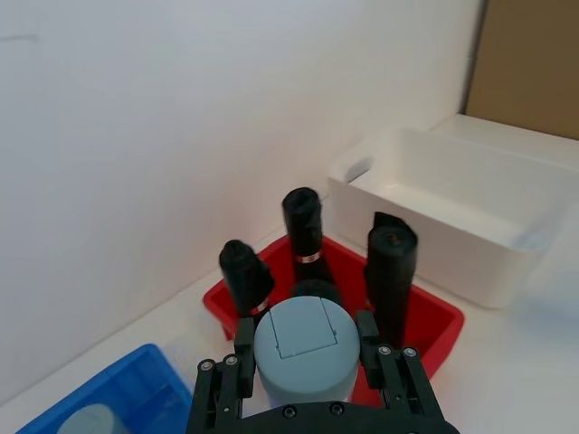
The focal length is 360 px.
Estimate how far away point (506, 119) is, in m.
0.818
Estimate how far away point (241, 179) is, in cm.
52.2
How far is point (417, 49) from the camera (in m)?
0.687
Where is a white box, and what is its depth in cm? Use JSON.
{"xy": [485, 208], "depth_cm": 56.8}
